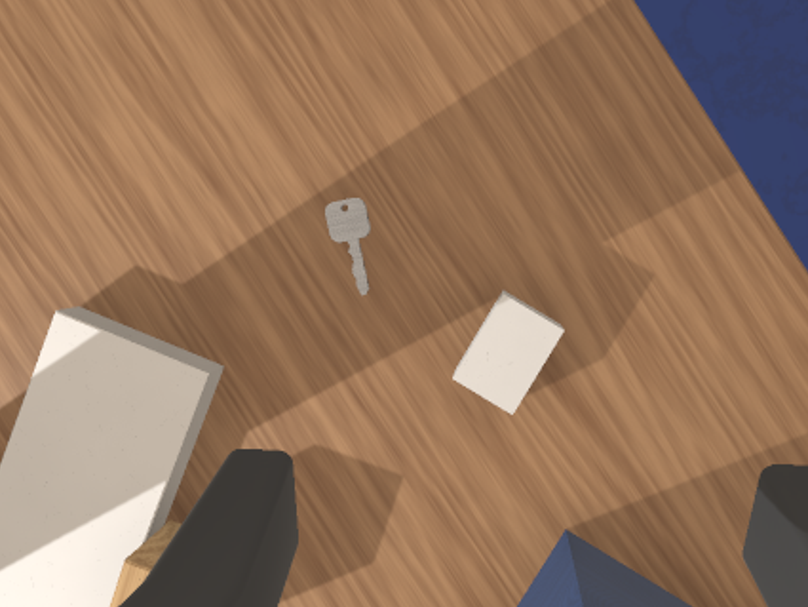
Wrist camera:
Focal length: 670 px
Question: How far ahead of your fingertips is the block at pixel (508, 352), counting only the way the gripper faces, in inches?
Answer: 8.7 in.

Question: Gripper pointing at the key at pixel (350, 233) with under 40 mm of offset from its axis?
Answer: Nope.

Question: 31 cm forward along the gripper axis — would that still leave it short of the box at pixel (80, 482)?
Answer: Nope.

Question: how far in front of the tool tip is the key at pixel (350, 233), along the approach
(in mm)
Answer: 263 mm.

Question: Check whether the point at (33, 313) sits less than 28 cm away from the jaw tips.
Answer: Nope.

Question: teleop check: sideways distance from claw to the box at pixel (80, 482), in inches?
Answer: Left by 8.4 in.

